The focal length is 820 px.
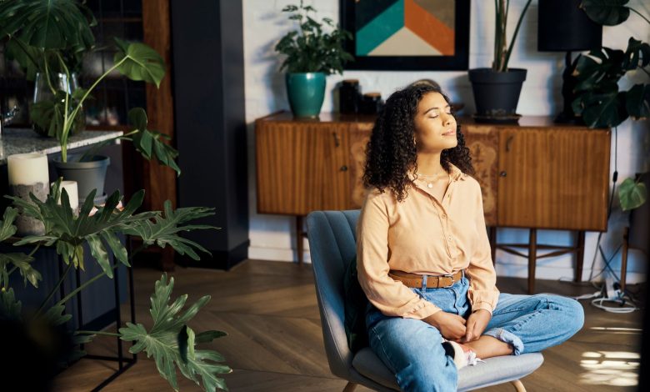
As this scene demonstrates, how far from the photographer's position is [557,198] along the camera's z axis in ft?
13.1

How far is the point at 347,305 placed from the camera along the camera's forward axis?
2.40 m

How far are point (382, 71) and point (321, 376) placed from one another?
6.43 feet

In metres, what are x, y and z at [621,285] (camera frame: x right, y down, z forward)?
(1.46, 0.44, 4.06)

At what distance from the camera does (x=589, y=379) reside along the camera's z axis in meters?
3.12

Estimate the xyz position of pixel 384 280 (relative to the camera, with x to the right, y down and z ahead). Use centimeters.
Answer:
(17, 23, 228)

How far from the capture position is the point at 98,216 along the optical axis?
2.33 m

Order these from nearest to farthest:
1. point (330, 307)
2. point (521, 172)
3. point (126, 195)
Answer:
point (330, 307) < point (521, 172) < point (126, 195)

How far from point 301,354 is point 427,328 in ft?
4.19

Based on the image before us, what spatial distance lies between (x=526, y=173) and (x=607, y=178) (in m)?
0.37

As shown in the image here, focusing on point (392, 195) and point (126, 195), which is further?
point (126, 195)

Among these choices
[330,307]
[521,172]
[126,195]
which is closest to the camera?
[330,307]

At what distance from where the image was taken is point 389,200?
7.73 feet

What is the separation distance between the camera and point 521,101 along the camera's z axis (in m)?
4.34

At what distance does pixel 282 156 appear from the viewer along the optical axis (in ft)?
14.3

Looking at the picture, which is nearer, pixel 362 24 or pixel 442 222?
pixel 442 222

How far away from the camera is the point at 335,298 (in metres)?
2.38

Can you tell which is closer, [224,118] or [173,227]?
[173,227]

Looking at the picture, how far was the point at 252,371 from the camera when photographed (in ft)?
10.6

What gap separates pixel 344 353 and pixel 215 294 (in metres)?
1.97

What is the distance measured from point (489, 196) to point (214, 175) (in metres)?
1.50

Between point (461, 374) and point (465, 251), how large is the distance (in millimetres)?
397

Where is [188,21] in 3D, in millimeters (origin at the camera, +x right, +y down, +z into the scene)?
(-726, -930, 4379)
